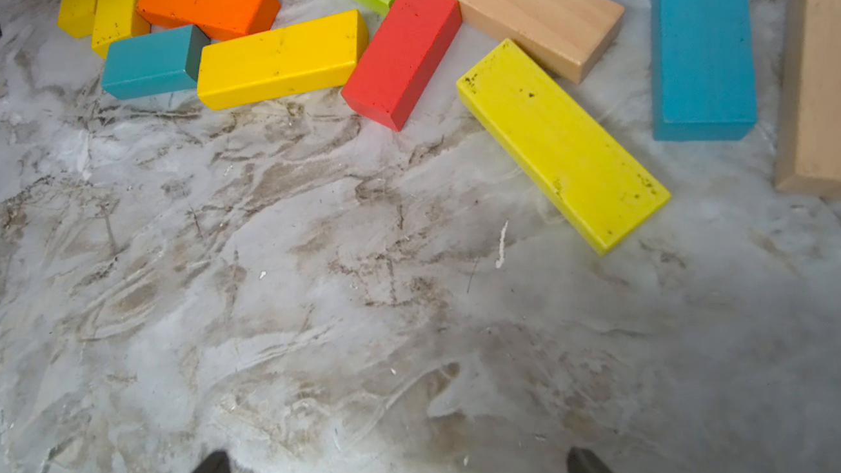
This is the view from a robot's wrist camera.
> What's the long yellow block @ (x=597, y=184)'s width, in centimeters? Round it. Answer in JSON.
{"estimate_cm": 3}
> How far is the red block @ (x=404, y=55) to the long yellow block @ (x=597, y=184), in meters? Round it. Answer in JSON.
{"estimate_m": 0.10}
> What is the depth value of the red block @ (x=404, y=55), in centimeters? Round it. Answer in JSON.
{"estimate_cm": 20}
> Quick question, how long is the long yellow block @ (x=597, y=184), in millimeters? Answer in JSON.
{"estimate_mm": 88}
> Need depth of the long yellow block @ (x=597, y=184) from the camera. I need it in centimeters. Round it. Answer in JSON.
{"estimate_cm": 16}
